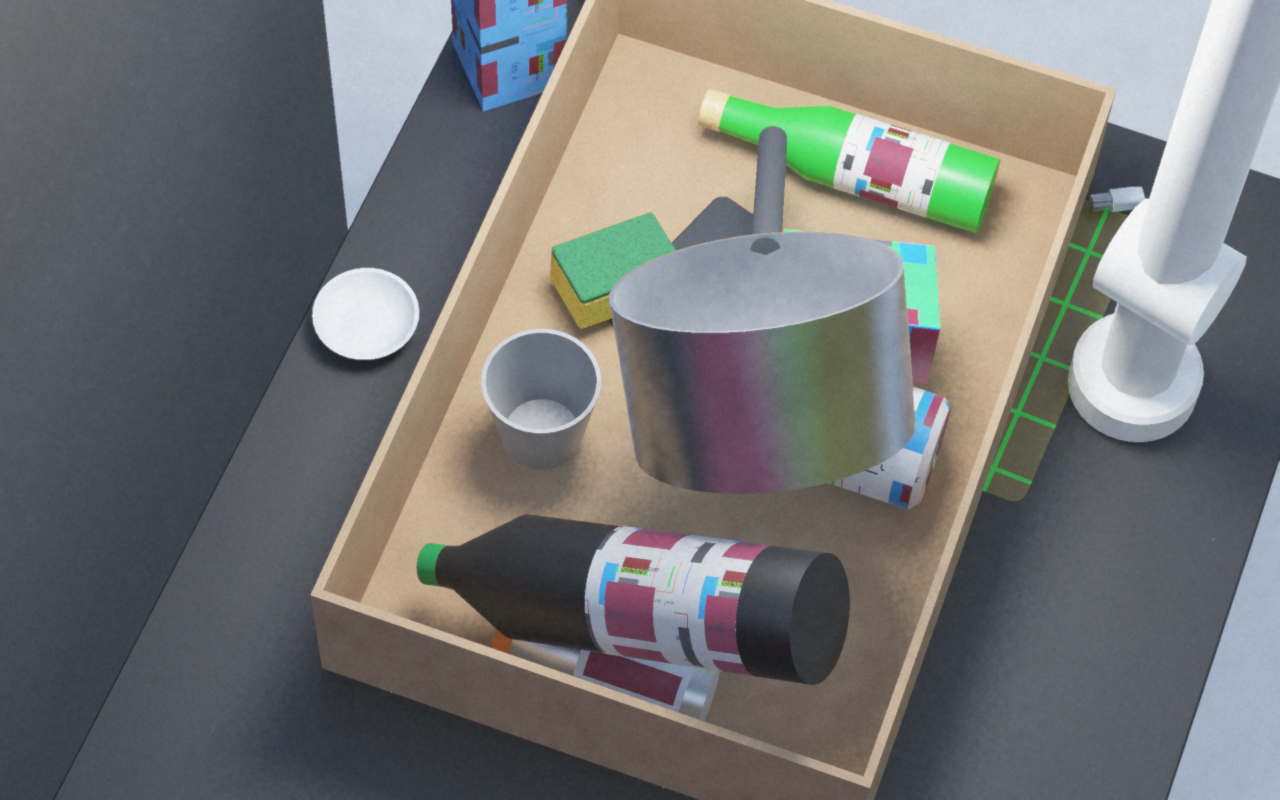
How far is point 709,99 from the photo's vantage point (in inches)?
95.67

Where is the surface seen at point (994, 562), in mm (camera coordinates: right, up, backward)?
(259, -119, -2294)

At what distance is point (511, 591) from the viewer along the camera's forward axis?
2143mm

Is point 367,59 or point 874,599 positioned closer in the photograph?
point 874,599

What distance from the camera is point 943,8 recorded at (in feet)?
11.155

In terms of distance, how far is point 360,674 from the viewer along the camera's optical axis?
2.225m

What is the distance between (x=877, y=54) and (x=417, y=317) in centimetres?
40.8

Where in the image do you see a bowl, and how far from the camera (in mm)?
(365, 313), 2380 mm

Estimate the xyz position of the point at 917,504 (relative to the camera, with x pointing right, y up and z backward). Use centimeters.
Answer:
(20.1, -7.6, -228.1)

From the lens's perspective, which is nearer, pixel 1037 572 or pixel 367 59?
pixel 1037 572

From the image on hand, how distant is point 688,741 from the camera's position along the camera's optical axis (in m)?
2.118

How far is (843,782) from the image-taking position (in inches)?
82.05

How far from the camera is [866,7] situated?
339.8cm

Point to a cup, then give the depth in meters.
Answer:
[541, 395], 2.340 meters

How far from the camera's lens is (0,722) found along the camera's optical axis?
2.609 meters

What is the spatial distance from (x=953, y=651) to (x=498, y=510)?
34.6cm

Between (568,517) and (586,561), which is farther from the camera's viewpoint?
(568,517)

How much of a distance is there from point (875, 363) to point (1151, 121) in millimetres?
1350

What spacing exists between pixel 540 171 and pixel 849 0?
42.78 inches
